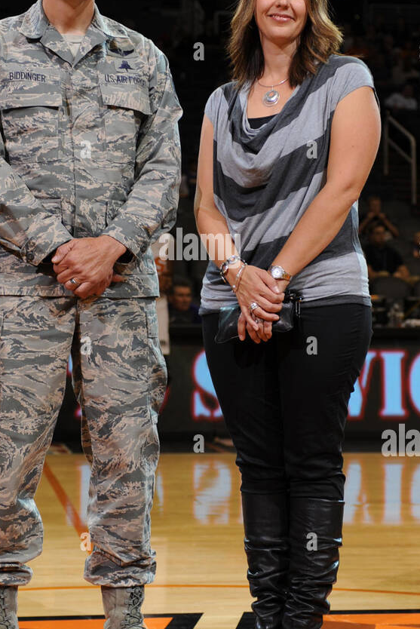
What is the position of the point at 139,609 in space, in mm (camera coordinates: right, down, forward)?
(-180, 747, 2961)

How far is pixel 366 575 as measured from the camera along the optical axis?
14.0ft

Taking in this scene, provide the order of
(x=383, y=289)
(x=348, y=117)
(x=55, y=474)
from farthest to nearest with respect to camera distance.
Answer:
(x=383, y=289)
(x=55, y=474)
(x=348, y=117)

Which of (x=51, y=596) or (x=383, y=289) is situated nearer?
(x=51, y=596)

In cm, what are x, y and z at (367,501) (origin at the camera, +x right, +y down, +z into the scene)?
(83, 98, 617)

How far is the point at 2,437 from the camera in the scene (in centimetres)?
280

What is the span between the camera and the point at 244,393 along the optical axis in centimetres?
287

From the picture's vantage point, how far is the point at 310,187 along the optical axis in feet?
9.35

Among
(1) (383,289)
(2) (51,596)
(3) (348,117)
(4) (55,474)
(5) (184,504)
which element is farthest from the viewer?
(1) (383,289)

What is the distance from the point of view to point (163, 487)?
6.67 meters

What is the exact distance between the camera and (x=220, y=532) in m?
5.19

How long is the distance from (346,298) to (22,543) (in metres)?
1.00

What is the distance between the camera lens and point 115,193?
297cm

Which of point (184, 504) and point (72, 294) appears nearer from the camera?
point (72, 294)

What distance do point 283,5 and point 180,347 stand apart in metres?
6.01

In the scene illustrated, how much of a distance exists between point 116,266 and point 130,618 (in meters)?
0.88

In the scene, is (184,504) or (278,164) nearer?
(278,164)

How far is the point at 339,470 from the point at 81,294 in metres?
0.76

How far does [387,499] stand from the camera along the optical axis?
6236mm

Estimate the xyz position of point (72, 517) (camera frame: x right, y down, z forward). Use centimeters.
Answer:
(-66, 98, 561)

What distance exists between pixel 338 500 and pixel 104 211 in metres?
0.92

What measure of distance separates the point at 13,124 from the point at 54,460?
5.20m

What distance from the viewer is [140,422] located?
9.47 feet
